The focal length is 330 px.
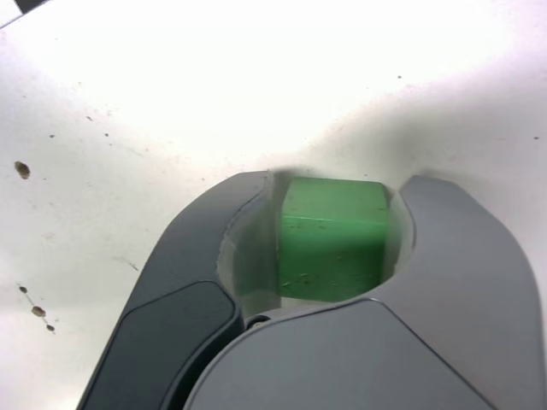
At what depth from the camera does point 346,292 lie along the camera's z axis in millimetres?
128

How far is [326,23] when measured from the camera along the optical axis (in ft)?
0.419

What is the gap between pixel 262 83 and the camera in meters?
0.142

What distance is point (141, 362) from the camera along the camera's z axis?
0.061m

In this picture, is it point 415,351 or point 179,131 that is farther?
point 179,131

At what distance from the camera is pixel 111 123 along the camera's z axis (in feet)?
0.543

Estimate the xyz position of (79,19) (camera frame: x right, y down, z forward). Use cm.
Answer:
(-8.5, -8.3, 14.7)

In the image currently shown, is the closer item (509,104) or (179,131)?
(509,104)

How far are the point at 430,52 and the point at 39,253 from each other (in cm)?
24.9

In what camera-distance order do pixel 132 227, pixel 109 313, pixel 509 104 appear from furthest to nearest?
pixel 109 313 → pixel 132 227 → pixel 509 104

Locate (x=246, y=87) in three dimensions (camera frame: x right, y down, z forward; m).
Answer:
(-0.011, -0.051, 0.145)

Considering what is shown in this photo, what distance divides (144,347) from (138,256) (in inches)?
5.81

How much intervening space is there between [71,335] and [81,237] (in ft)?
0.319

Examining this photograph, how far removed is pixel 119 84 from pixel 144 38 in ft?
0.083

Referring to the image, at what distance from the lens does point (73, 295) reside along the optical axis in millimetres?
230

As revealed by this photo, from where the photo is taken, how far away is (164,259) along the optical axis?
0.084 m

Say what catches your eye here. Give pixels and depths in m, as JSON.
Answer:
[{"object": "green cube", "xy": [332, 240], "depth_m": 0.121}]

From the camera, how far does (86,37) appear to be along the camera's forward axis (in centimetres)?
14.9
